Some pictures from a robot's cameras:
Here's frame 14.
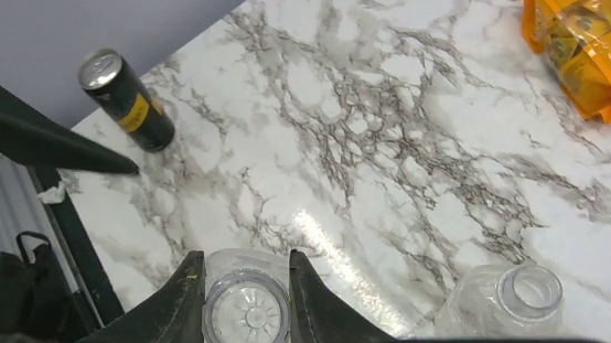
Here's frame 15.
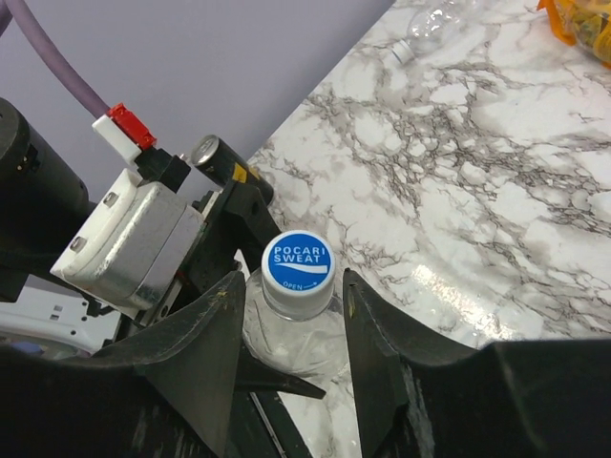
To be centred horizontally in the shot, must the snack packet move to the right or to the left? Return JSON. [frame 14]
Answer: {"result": "left"}
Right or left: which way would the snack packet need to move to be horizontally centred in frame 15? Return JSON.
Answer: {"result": "left"}
